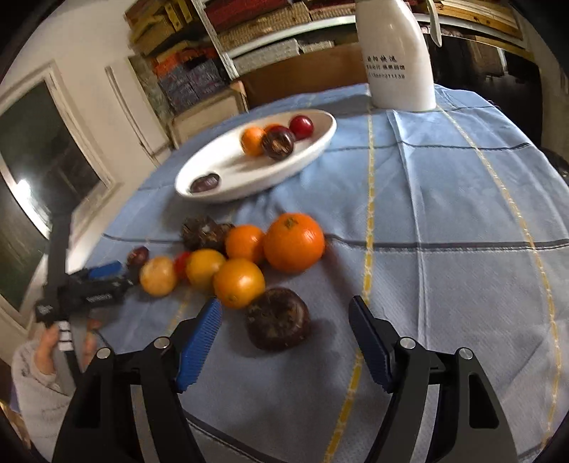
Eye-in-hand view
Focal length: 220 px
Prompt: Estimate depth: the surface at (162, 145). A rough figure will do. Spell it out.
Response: One hundred thirty-one centimetres

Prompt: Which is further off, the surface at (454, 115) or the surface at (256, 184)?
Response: The surface at (454, 115)

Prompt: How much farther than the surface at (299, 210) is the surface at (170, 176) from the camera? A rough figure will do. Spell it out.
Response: Twenty-five centimetres

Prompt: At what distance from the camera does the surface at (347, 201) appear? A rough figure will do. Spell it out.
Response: Twenty centimetres

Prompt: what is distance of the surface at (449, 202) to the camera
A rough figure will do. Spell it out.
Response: Sixteen centimetres

